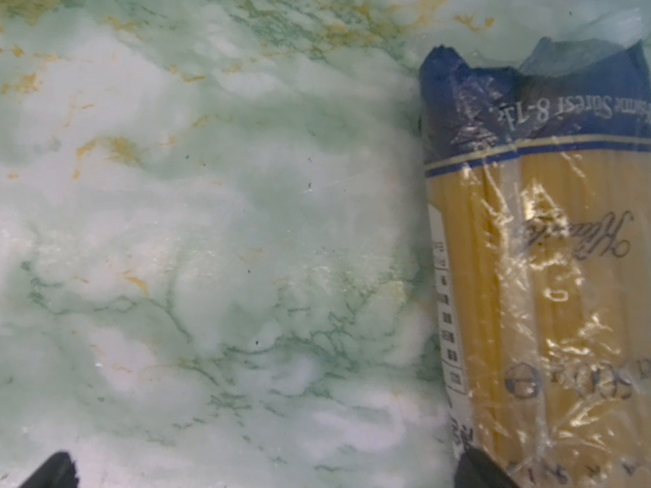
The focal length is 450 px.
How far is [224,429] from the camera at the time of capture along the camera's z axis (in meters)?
0.15

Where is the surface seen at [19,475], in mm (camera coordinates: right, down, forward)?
(-100, 71, 138)

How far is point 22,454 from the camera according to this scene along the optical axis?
0.454 ft

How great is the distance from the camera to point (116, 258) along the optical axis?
0.14 meters

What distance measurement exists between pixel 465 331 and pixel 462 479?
4.4 cm

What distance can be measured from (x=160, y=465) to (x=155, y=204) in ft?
0.27

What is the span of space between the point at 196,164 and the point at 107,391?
7.6cm

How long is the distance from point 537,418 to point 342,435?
0.06 meters

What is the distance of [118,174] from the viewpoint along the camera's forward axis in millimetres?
142

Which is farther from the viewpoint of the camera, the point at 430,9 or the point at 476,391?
the point at 430,9

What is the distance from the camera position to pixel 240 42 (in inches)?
5.83

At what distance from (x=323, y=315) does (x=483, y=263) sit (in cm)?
5.2

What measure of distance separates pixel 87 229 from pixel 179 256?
3.2 cm

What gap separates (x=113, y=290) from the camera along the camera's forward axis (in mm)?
142

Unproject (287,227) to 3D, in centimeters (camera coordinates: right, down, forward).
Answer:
(-1.3, -0.6, 15.2)

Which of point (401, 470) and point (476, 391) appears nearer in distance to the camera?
point (476, 391)

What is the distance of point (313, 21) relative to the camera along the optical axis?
15.2cm

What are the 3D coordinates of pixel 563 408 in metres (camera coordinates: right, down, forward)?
(0.062, 0.040, 0.132)

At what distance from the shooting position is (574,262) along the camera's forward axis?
0.13m

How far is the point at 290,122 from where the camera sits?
15.1 centimetres
